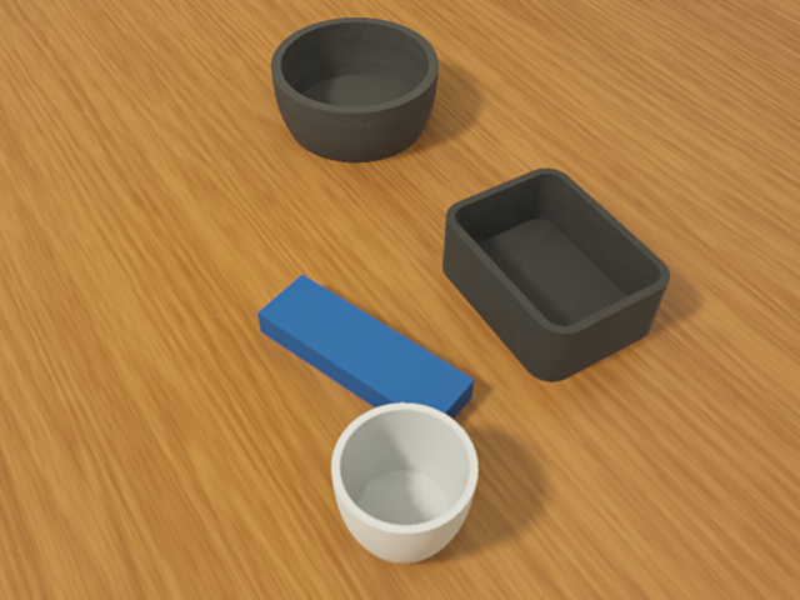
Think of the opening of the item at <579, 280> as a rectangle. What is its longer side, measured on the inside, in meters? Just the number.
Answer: 0.075
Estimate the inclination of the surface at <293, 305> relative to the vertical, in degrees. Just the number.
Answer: 90
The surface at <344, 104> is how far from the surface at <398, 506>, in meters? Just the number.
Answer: 0.239
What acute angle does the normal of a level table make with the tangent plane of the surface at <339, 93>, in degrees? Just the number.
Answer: 90
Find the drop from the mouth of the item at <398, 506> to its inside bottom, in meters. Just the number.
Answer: 0.033
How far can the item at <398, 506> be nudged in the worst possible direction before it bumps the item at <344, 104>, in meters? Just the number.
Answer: 0.168
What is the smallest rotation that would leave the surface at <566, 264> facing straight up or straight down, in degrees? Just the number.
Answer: 0
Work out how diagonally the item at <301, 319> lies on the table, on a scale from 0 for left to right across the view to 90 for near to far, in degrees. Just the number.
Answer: 38
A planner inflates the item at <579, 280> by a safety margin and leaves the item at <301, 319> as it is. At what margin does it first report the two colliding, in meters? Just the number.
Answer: 0.027
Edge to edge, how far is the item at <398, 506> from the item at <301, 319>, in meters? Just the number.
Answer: 0.011
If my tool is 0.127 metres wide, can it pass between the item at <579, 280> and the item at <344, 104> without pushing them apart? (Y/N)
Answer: N.
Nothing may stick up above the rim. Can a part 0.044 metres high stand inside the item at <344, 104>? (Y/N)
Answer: N.
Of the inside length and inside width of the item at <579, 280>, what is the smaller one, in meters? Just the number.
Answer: 0.056
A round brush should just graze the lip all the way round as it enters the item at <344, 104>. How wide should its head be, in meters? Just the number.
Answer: 0.075
